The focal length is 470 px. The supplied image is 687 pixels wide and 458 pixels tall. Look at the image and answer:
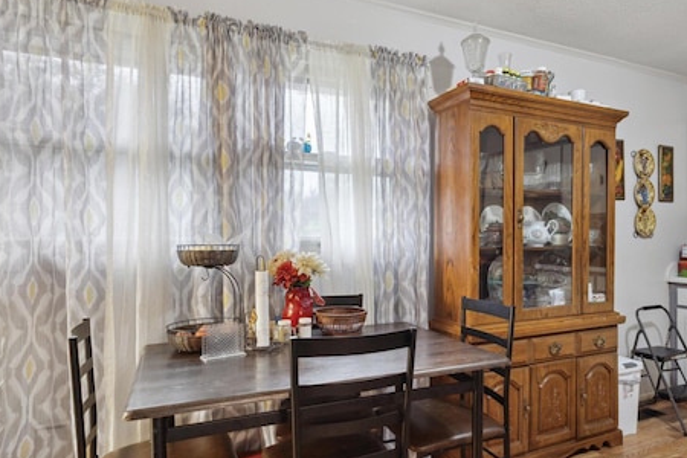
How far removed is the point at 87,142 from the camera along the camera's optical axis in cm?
215

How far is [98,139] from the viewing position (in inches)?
85.4

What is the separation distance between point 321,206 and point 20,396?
1543 millimetres

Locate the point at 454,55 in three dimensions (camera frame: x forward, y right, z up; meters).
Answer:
(2.93, 0.70, 1.08)

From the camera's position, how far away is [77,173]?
6.98 feet

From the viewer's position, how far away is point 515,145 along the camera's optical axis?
2581 mm

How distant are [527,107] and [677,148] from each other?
205 cm

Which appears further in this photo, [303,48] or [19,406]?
[303,48]

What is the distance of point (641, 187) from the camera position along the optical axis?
3.50 meters

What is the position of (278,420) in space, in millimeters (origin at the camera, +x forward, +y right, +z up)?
(1588, -219, -659)

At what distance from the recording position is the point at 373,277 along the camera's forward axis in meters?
2.55

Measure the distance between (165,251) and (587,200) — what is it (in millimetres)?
2390

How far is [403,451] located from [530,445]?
1.33m

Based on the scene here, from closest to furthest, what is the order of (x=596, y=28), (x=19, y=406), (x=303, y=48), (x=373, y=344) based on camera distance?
(x=373, y=344) < (x=19, y=406) < (x=303, y=48) < (x=596, y=28)

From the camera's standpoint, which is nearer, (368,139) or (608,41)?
(368,139)

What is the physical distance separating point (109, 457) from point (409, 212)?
1.79 m

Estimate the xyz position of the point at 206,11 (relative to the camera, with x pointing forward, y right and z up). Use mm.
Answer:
(2402, -653, 1053)

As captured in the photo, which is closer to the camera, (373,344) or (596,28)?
(373,344)

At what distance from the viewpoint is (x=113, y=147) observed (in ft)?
7.15

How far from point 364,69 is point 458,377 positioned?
1701 millimetres

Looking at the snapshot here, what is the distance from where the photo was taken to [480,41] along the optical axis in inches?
104

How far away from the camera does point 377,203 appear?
2595mm

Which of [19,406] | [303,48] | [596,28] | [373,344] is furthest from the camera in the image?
[596,28]
